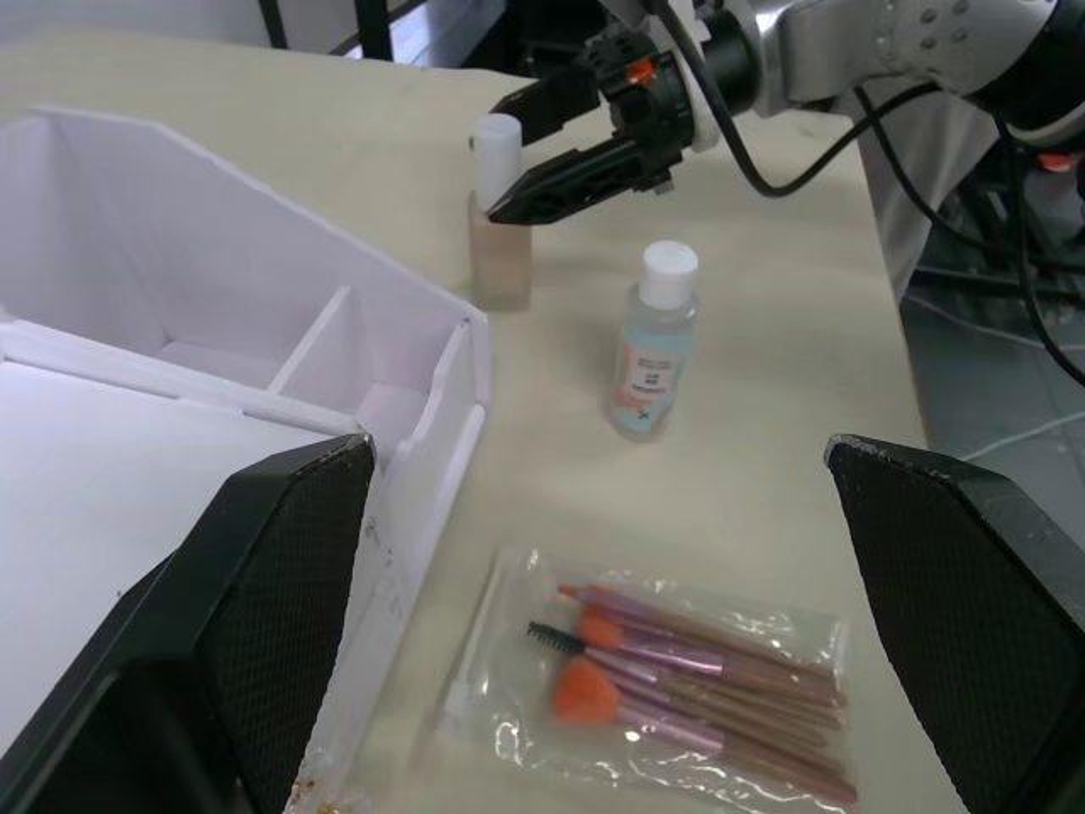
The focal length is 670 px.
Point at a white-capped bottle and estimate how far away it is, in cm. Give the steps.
Pixel: (662, 304)
Endpoints: (622, 335), (692, 347)
Size in the image = sqrt((692 - 622)**2 + (347 - 335)**2) = 71 px
Real size ~ 3.2 cm
Depth = focal length * real size / size in the image = 670 * 3.2 / 71 = 30.2 cm
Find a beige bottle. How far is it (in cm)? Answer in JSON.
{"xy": [499, 246], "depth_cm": 36.1}
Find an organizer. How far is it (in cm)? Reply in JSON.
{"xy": [197, 329], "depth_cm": 32.3}
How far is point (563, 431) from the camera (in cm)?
34.9
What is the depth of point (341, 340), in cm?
28.5
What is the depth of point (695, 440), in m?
0.347
